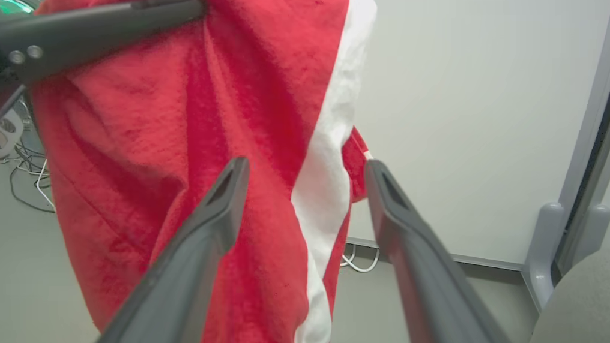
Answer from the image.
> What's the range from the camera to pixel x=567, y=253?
59.6 cm.
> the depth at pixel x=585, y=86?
45.3 cm.
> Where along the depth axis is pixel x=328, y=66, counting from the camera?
13.3 cm.
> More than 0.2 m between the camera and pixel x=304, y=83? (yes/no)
No.
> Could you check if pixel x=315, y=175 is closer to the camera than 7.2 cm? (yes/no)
No.
